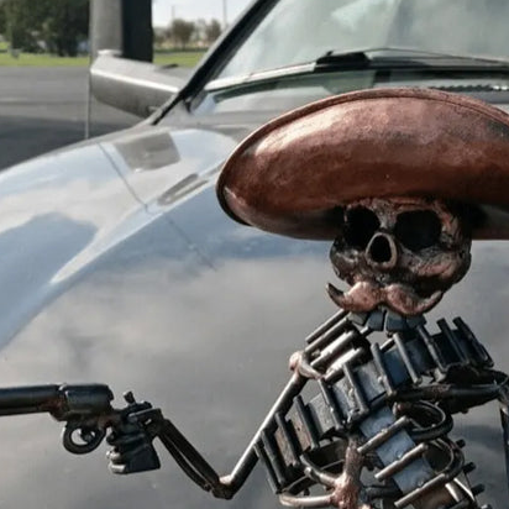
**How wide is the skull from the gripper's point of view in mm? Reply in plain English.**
The breadth of the skull is about 92 millimeters.

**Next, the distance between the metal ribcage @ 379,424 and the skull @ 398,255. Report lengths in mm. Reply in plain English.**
As the crow flies, the metal ribcage @ 379,424 to the skull @ 398,255 is 117 millimeters.

